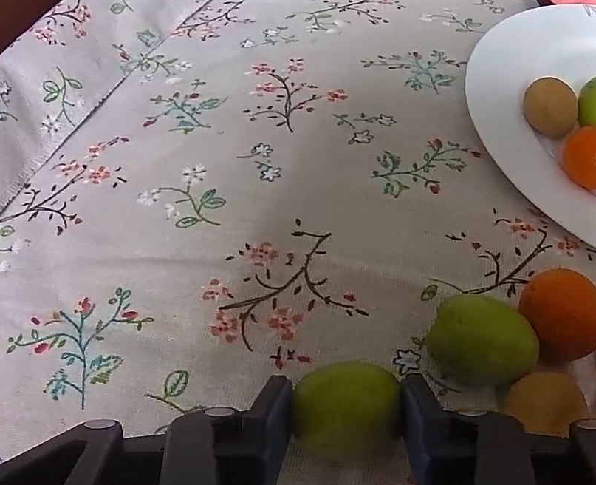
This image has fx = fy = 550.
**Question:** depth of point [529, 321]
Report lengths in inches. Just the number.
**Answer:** 6.6

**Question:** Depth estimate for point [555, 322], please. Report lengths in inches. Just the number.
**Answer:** 6.4

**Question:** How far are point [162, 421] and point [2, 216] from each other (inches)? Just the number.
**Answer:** 5.2

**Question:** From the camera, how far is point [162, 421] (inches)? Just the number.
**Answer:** 6.7

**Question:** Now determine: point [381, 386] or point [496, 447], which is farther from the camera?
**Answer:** point [381, 386]

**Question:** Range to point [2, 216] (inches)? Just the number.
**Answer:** 9.2

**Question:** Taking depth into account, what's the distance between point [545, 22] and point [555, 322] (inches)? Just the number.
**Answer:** 8.4

